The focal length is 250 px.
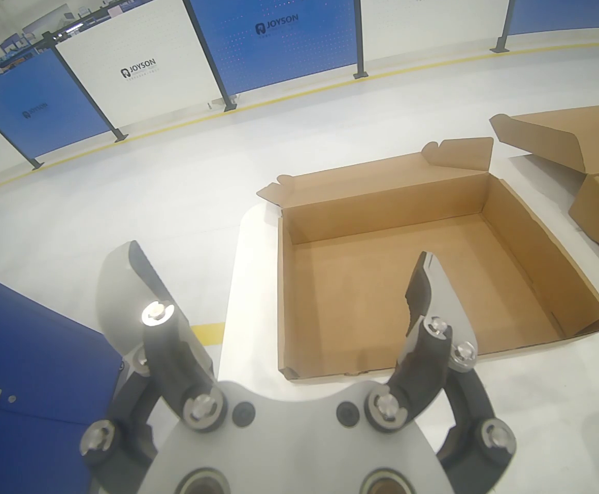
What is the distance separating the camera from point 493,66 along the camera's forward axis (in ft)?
7.408

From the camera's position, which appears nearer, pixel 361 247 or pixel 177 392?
pixel 177 392

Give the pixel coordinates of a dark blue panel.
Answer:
(27, 358)

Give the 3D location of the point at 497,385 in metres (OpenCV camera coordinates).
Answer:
(0.208, 0.145, 0.246)

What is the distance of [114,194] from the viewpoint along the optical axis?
228.4cm

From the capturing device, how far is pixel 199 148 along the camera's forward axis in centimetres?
247.2

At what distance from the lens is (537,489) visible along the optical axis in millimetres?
187

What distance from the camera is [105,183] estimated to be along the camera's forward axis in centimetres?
248.8

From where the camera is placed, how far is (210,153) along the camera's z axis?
2349mm

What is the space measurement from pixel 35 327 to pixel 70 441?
44.5 centimetres

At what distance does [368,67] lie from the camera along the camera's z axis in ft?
8.757

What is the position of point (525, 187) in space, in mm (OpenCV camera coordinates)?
(381, -101, 394)

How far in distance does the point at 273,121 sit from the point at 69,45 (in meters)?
2.387

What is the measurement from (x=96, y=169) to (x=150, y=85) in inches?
46.28

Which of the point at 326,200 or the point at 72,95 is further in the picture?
the point at 72,95

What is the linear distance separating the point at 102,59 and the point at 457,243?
3820mm

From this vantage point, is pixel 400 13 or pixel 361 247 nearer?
pixel 361 247

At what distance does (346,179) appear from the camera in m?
0.554
